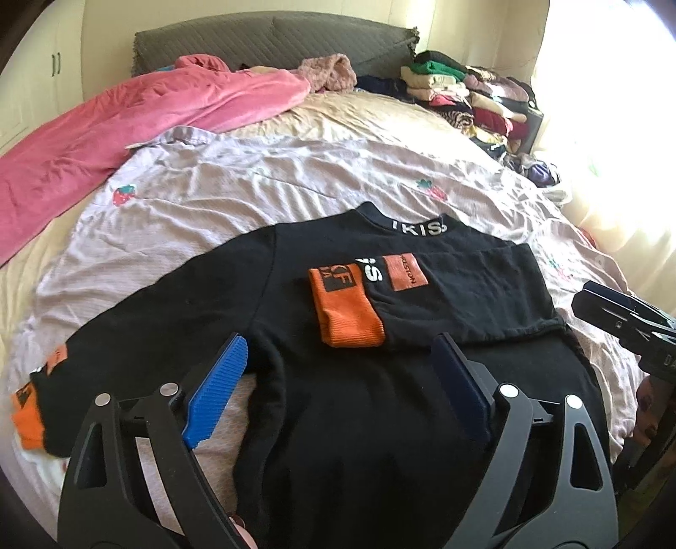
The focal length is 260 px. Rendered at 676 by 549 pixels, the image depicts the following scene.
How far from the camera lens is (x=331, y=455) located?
14.1 cm

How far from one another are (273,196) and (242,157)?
0.533 ft

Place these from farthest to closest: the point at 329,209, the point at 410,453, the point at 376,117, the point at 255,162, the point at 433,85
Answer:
the point at 433,85, the point at 376,117, the point at 255,162, the point at 329,209, the point at 410,453

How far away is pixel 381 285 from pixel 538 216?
20.30 inches

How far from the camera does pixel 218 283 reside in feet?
0.760

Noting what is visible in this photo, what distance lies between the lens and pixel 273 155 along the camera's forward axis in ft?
1.437

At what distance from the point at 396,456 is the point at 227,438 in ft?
0.393

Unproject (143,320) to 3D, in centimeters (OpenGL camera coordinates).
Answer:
(-18.5, -4.9, -19.4)

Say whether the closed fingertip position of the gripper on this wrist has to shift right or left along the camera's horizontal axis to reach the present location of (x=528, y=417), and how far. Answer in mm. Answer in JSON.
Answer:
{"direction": "right", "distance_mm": 55}

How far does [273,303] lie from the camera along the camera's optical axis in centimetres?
22.8

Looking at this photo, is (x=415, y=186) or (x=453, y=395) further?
(x=415, y=186)

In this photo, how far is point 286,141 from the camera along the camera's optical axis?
1.722ft

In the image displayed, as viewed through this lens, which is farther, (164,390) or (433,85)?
(433,85)

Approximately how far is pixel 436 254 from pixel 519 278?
0.456 feet

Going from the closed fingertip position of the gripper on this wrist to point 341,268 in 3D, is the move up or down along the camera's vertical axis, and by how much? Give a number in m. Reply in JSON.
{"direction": "up", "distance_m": 0.036}

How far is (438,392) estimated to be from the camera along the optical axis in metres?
0.189

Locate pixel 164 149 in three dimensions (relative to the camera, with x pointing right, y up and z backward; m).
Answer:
(-0.411, 0.286, -0.473)

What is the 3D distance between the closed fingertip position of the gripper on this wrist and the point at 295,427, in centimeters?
8.3

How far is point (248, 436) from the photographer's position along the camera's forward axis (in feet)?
0.468

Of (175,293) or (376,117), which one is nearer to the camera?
(175,293)

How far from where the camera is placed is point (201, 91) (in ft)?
1.834

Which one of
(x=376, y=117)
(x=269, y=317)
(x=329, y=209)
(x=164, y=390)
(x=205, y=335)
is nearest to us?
(x=164, y=390)

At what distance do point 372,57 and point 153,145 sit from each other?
68.06 inches

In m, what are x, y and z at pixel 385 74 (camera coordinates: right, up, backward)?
(0.354, 1.450, -1.516)

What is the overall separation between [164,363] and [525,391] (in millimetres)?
329

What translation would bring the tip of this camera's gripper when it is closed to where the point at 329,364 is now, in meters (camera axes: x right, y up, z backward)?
(-0.006, -0.042, -0.072)

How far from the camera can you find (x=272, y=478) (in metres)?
0.120
